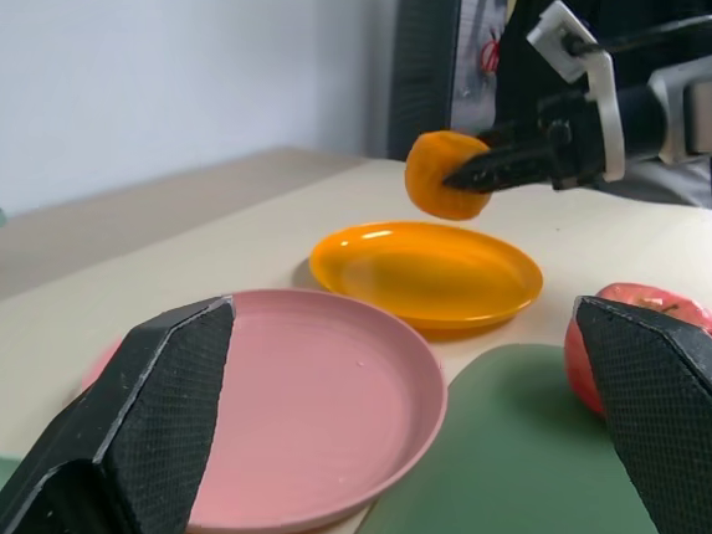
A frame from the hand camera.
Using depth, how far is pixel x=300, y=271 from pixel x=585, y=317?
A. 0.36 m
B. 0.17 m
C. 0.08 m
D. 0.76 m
A
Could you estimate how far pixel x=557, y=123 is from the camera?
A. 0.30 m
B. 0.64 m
A
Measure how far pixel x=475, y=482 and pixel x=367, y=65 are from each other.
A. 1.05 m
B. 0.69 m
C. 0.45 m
A
